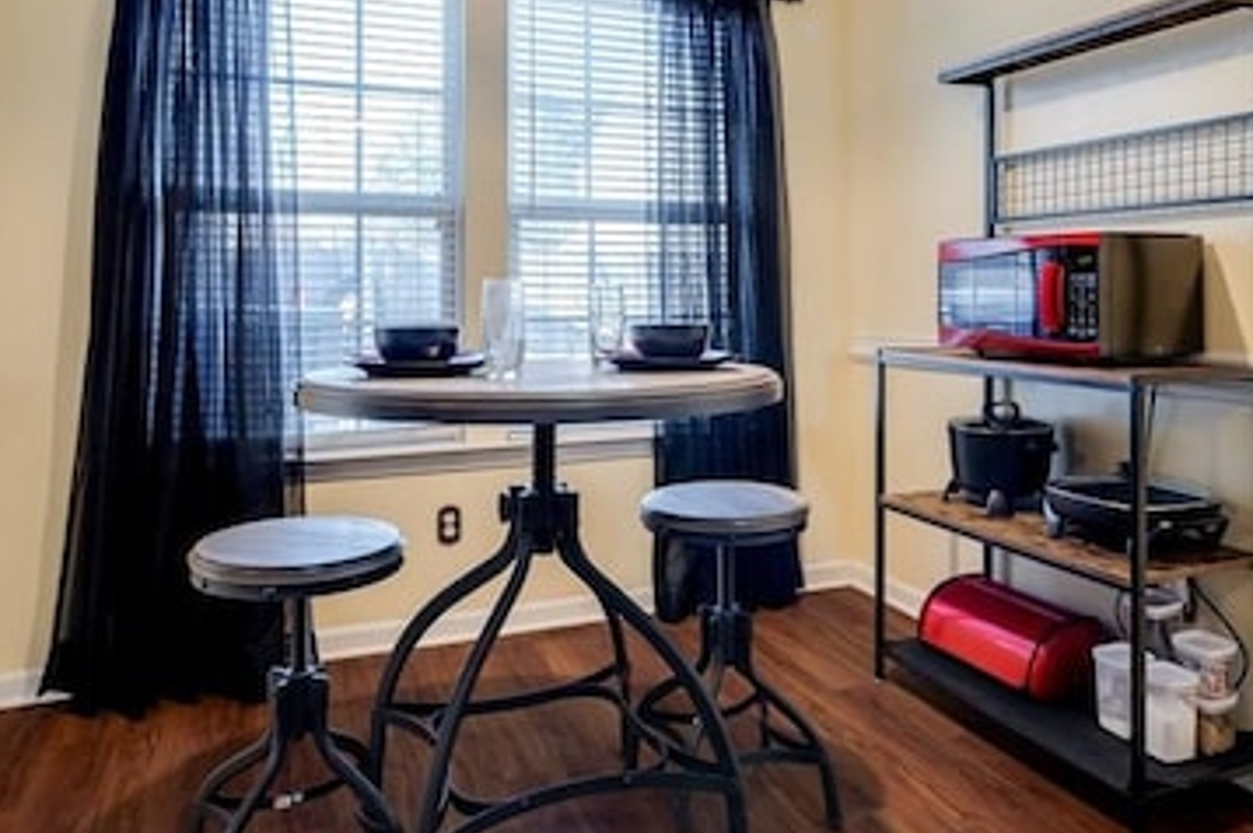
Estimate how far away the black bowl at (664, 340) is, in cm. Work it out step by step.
Endpoints: (628, 337), (710, 337)
True size ≈ 16.5 cm
Apparent size = 710 - 628 = 82 px
Focal length ≈ 940 px
Depth = focal length · true size / apparent size = 940 · 16.5 / 82 = 189.1 cm
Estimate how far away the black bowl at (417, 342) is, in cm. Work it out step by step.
Endpoints: (374, 344), (458, 341)
True size ≈ 16.0 cm
Apparent size = √((458 - 374)² + (344 - 341)²) = 84 px
Depth = focal length · true size / apparent size = 940 · 16.0 / 84 = 179.0 cm
